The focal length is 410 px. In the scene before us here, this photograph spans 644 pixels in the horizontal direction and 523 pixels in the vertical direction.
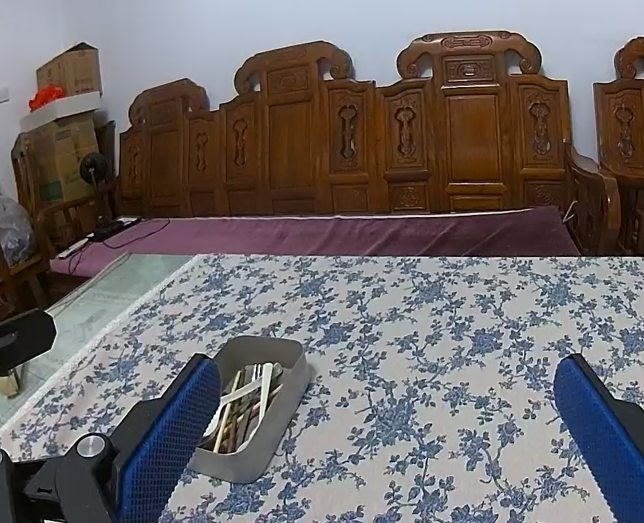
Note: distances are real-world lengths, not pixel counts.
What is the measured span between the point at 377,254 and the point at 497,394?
2.410ft

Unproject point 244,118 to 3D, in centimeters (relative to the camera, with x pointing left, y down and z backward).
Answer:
(34.6, -60.1, -167.6)

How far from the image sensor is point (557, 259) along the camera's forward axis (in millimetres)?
740

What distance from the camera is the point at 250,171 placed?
1.702 metres

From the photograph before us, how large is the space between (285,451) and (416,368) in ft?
0.697

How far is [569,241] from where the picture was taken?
102.5 cm

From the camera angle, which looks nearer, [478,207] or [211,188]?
[478,207]

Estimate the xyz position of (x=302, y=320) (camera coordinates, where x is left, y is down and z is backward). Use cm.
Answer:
(3.4, 10.1, -70.4)

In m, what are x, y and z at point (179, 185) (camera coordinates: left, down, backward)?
(0.686, -0.350, -1.872)

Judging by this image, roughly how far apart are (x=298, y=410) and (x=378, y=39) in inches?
54.13

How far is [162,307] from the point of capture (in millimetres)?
829

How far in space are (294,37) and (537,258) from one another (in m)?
1.305

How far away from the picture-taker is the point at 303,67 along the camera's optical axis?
151.4 cm

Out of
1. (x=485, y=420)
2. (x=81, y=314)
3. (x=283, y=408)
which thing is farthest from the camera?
(x=81, y=314)

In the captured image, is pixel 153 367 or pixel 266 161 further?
pixel 266 161

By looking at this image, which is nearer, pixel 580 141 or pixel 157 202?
pixel 580 141

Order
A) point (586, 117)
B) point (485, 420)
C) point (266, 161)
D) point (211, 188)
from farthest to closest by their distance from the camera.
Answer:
point (211, 188) > point (266, 161) > point (586, 117) > point (485, 420)

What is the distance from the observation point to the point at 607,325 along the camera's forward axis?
0.522 metres

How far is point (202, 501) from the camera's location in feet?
1.276

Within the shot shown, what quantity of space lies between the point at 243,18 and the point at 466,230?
1292mm

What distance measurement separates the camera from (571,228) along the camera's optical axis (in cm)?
111.0

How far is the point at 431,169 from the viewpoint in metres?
1.414

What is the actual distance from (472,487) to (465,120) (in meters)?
1.275
